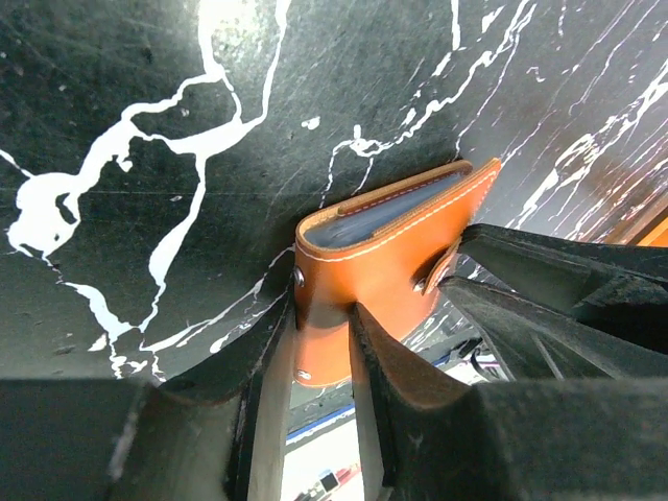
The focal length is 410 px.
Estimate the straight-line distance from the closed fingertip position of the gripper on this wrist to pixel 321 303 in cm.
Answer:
2.0

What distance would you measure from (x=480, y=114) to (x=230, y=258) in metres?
0.090

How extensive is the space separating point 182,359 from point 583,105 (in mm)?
187

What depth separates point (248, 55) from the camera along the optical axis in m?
0.074

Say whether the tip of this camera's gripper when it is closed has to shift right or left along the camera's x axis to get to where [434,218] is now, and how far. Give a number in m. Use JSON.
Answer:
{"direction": "right", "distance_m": 0.035}

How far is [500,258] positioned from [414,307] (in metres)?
0.041

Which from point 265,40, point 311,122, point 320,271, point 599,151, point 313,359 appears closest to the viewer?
point 265,40

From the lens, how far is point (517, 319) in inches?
5.84

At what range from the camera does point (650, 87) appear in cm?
19.1

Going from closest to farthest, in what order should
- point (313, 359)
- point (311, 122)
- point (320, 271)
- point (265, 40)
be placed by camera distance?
point (265, 40) < point (311, 122) < point (320, 271) < point (313, 359)

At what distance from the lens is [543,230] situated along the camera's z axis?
28.0cm

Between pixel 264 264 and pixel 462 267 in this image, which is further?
pixel 462 267

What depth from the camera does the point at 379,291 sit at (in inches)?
5.50

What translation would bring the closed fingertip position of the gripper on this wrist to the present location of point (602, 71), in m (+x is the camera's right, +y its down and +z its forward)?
(0.106, -0.088, 0.004)

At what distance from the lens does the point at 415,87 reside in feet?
0.342

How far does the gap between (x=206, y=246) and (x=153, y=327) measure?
3.4 cm

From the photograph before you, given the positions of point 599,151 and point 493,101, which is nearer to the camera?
point 493,101

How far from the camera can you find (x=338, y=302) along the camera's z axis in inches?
5.14

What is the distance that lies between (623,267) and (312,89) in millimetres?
129

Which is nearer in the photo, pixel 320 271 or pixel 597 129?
pixel 320 271

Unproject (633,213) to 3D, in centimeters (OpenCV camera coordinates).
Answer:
(32.9, -4.3, 43.4)

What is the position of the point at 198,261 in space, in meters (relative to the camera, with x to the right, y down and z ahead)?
(-0.034, 0.002, 0.109)

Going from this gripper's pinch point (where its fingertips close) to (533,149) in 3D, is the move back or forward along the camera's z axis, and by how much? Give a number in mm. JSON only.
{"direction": "forward", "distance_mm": 23}

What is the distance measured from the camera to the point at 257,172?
97mm

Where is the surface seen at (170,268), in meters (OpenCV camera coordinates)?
(-0.040, 0.004, 0.105)

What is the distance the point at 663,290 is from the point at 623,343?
0.027 meters

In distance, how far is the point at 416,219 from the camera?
0.120 metres
